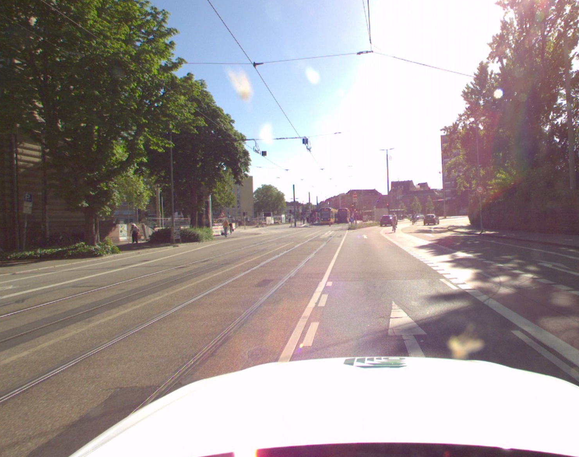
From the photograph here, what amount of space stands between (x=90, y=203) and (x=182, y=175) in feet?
43.6

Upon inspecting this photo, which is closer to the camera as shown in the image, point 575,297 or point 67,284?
point 575,297

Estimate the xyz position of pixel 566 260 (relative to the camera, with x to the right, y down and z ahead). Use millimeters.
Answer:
(8685, 1015, 10362)

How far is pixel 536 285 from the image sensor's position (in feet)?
22.8

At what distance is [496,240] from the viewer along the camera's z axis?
65.1 feet

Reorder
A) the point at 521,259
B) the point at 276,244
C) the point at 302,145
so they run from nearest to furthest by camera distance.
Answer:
the point at 521,259 < the point at 302,145 < the point at 276,244

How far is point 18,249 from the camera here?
24.3 meters

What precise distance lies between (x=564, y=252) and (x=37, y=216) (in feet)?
91.8

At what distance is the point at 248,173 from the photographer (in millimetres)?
35690

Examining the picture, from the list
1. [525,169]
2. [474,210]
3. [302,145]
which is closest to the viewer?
[302,145]

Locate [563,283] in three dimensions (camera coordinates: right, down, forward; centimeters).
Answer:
(575, 118, 698)

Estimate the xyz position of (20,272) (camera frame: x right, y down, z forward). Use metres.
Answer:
(-9.35, 1.53, 16.13)

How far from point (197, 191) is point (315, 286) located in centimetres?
2592

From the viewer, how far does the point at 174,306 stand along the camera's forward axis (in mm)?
7683

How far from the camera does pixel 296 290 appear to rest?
27.2 feet

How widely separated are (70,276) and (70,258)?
752 cm

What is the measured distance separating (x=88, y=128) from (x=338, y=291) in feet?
53.6

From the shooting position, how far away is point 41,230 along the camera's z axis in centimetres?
2514

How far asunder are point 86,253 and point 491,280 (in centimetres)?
1902

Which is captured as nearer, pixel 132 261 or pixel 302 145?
pixel 132 261

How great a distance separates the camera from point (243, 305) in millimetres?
7123

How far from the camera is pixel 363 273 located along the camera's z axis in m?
9.95

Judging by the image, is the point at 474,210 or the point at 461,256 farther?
the point at 474,210
